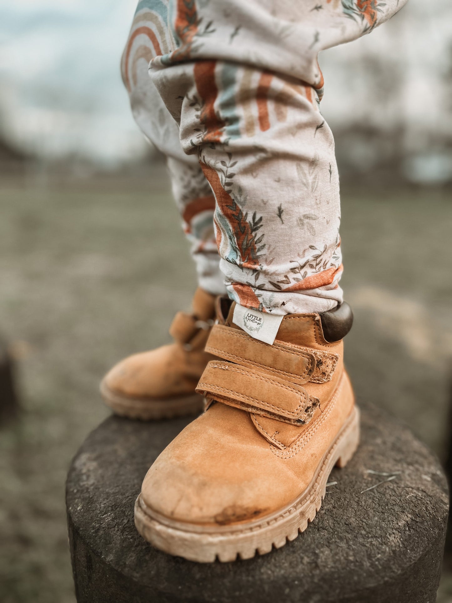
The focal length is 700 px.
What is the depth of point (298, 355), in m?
0.386
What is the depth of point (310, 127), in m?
0.356
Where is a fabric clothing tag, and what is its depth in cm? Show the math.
Pixel: (257, 323)
Endpoints: (234, 312), (277, 331)
Apparent size = √((277 - 234)² + (331 - 312)²) = 47 px
Actual size ≈ 2.6 cm
Depth = focal length · actual size / apparent size = 700 · 2.6 / 47 = 38.7 cm
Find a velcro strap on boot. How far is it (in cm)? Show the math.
Pixel: (272, 355)
Endpoints: (207, 340), (332, 371)
Apparent size = √((332 - 207)² + (371 - 340)²) = 129 px
Actual size ≈ 7.2 cm
Depth = focal length · actual size / apparent size = 700 · 7.2 / 129 = 39.1 cm
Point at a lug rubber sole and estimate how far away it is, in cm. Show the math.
Pixel: (249, 531)
Endpoints: (160, 549), (357, 446)
Apparent size = √((357 - 160)² + (549 - 446)²) = 222 px
Actual size ≈ 11.5 cm
Depth = focal length · actual size / apparent size = 700 · 11.5 / 222 = 36.3 cm
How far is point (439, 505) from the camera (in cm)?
42.8
